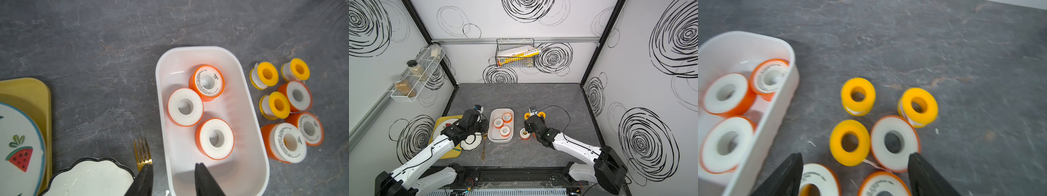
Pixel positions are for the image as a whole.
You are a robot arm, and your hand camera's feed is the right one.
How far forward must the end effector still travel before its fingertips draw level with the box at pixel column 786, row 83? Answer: Roughly 12.6 centimetres.
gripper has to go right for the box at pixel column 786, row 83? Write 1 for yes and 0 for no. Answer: 0
